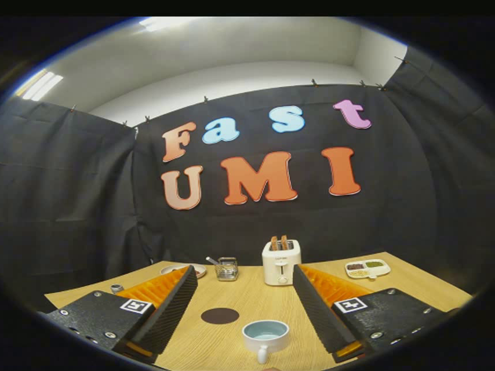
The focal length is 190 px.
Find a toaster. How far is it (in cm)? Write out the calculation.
Pixel: (280, 257)
Edges: (262, 261), (301, 261)
Apparent size = 301 - 262 = 39 px
Real size ≈ 12.9 cm
Depth = focal length · real size / apparent size = 190 · 12.9 / 39 = 62.8 cm
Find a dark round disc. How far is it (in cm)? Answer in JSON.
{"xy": [218, 316], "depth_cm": 44.8}
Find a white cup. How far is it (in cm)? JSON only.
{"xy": [265, 332], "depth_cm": 31.4}
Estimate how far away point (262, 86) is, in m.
1.16
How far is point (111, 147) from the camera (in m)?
1.21
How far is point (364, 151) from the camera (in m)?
0.80
